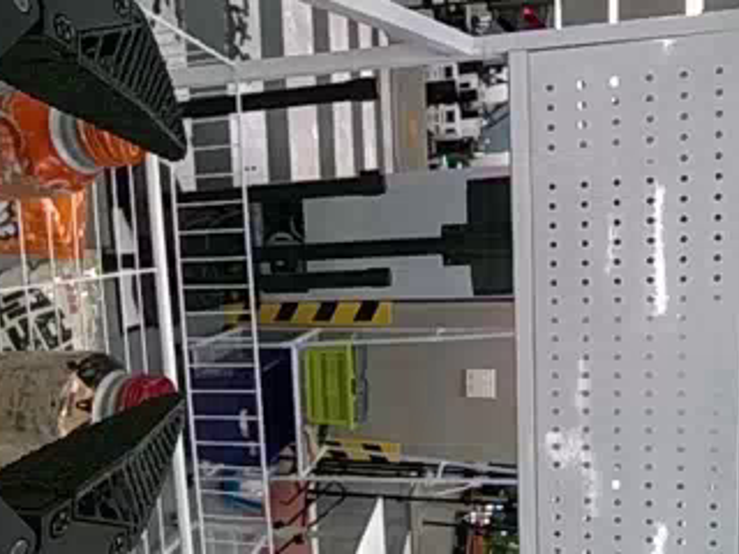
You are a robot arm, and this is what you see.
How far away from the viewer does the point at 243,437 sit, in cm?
177.6cm
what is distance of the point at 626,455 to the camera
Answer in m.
0.416m
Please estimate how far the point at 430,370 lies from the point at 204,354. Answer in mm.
937mm
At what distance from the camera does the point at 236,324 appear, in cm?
227.5cm
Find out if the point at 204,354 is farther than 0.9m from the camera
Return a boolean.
true
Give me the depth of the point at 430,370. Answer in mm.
2156mm
